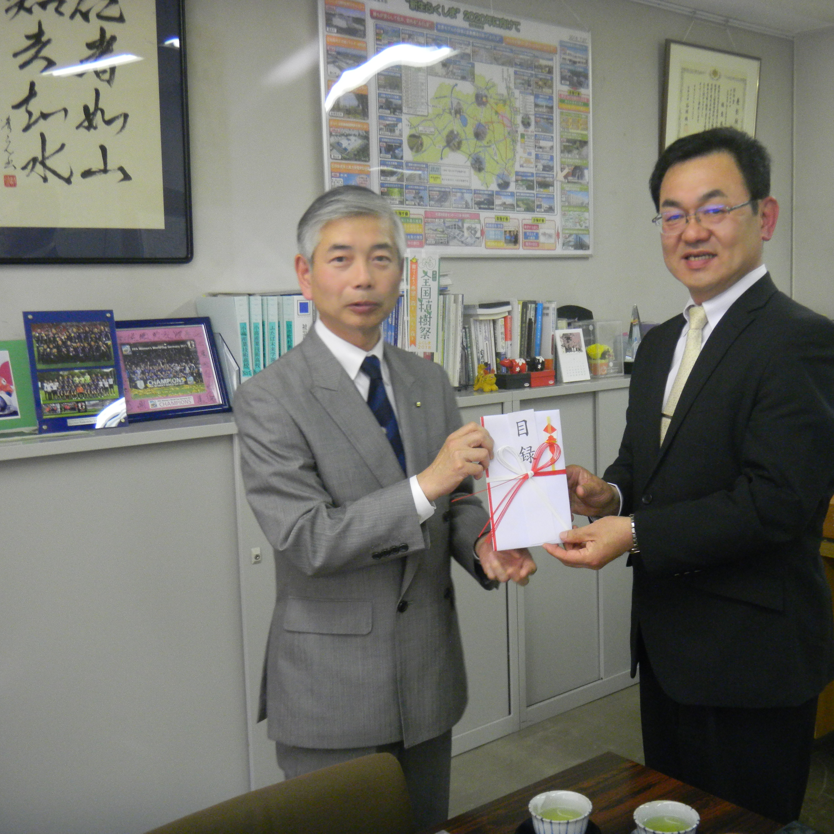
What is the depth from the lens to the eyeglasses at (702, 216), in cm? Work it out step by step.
Edges: (652, 222), (750, 203)
Real size across the line of sight ≈ 15.8 cm
Size in pixels = √((750 − 652)² + (222 − 203)²) = 100 px
Focal length ≈ 1060 px
Depth = focal length × real size / size in pixels = 1060 × 15.8 / 100 = 167.5 cm
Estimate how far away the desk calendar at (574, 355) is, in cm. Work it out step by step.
Edges: (569, 328), (574, 381)
Real size across the line of sight ≈ 18.0 cm
Size in pixels = √((574 − 569)² + (381 − 328)²) = 53 px
Depth = focal length × real size / size in pixels = 1060 × 18.0 / 53 = 360.0 cm
